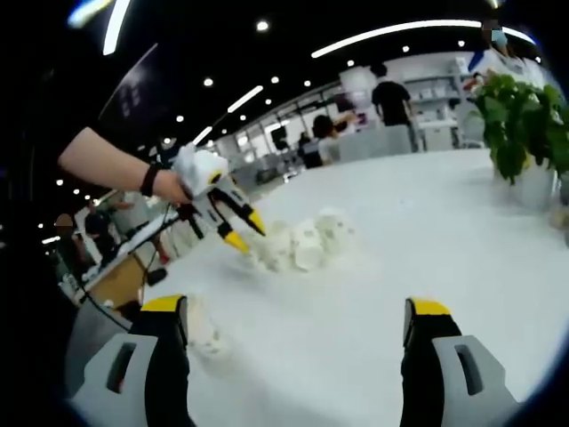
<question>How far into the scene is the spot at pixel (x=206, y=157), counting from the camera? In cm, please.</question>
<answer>Its depth is about 25.5 cm.</answer>
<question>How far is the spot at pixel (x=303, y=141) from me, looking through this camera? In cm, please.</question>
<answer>488.7 cm, roughly.</answer>
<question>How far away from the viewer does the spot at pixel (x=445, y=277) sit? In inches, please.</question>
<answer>About 7.7 in.</answer>
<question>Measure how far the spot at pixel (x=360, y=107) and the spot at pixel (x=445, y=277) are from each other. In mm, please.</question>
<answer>Around 3145 mm, point to point.</answer>
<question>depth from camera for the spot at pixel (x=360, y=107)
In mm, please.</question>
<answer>Looks like 2568 mm.</answer>
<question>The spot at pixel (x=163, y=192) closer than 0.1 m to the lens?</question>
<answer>no</answer>
